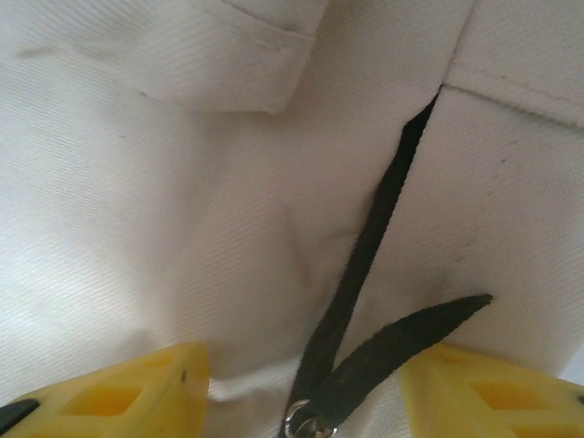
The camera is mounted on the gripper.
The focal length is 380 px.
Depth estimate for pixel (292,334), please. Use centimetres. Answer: approximately 9.2 cm
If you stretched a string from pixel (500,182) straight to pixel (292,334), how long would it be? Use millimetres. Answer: approximately 57 mm
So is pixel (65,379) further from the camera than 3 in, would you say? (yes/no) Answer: yes
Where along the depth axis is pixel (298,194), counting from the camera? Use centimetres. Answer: approximately 8.1 cm
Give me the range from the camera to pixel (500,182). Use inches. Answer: approximately 2.9 in
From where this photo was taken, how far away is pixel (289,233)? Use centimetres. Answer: approximately 8.4 cm
